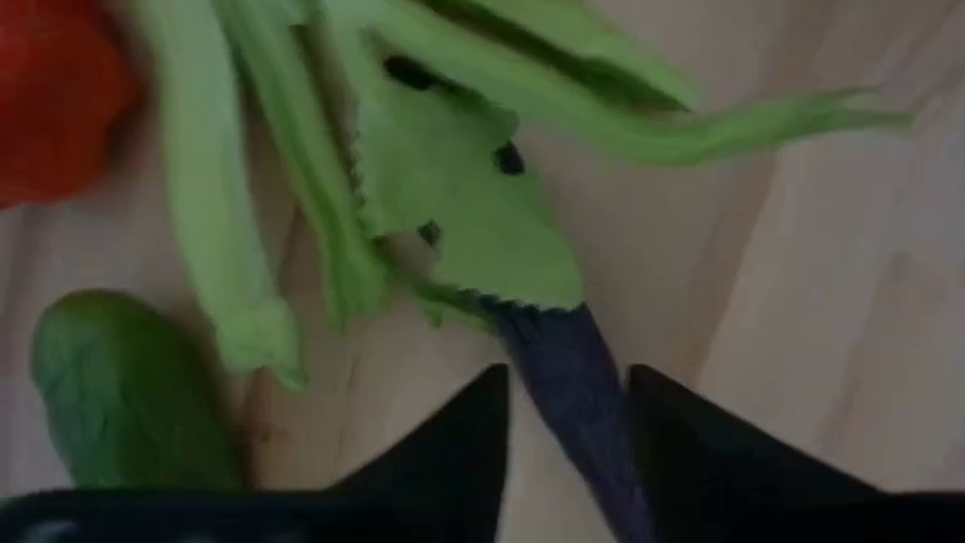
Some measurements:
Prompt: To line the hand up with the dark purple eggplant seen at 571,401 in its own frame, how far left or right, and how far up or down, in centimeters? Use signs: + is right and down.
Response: [0.3, 2.9]

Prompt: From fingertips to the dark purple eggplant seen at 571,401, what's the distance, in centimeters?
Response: 5.4

